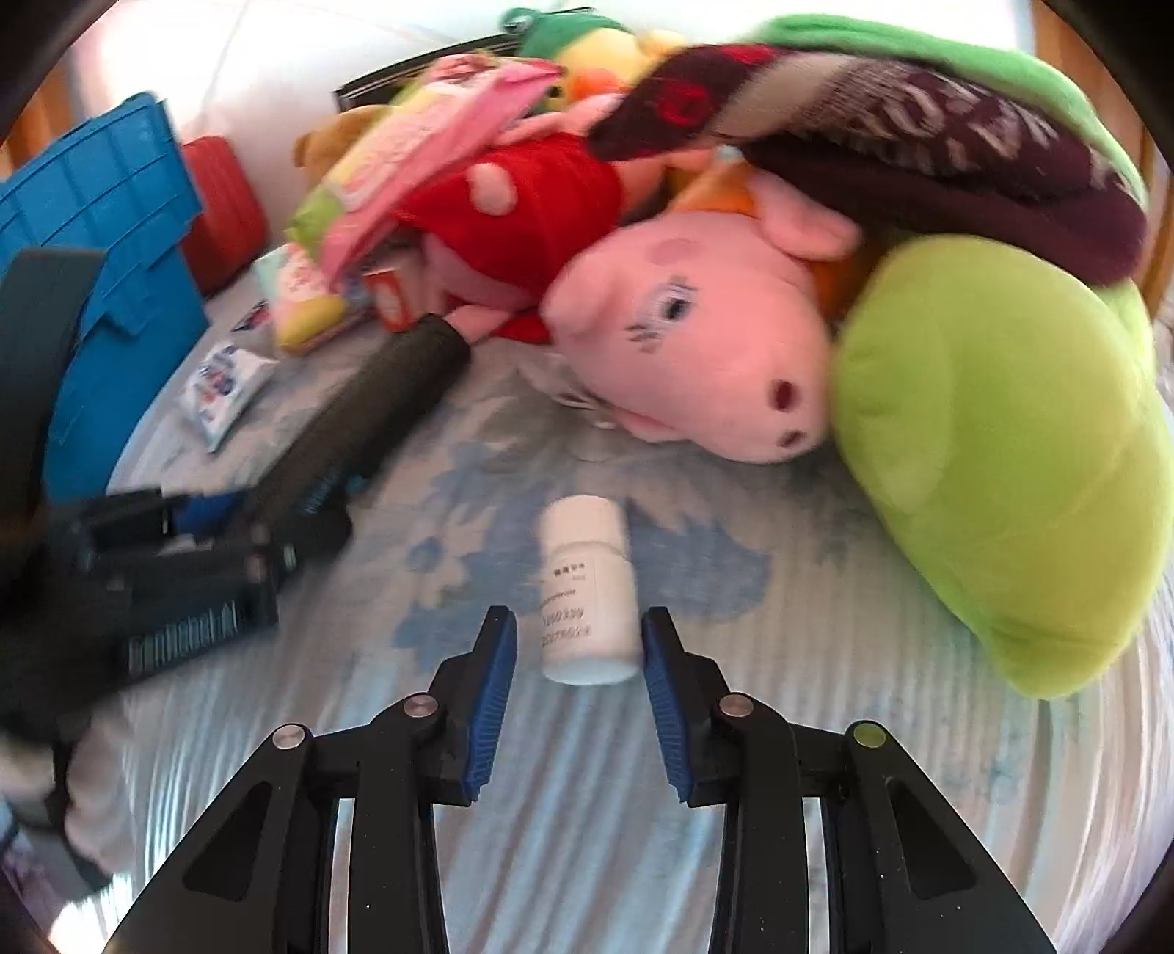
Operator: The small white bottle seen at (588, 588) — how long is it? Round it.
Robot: 5 cm
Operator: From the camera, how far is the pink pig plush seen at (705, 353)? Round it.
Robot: 11 cm
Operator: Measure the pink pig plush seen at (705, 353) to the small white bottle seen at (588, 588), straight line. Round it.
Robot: 7 cm
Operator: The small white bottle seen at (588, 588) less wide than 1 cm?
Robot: nope
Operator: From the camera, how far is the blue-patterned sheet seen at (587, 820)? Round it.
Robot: 10 cm
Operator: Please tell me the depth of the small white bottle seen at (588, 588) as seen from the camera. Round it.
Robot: 11 cm
